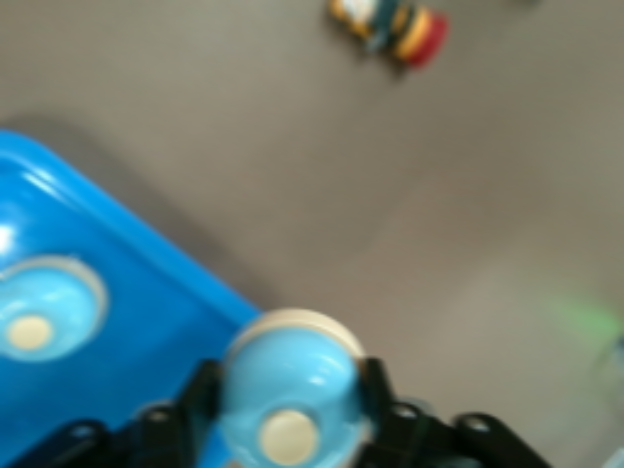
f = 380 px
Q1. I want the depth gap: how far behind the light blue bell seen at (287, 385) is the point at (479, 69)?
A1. About 18.1 cm further away.

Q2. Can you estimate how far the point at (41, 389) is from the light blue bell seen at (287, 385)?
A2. Roughly 23.0 cm.

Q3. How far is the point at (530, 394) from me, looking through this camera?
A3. Estimated at 44.9 cm.

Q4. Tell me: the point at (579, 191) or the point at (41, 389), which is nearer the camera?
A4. The point at (41, 389) is in front.

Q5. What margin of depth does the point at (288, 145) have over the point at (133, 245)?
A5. Roughly 4.4 cm.

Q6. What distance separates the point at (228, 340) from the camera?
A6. 29.6 cm or so.

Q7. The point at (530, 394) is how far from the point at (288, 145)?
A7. About 41.6 cm apart.

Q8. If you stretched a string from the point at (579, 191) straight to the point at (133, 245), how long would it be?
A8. Just about 41.8 cm.

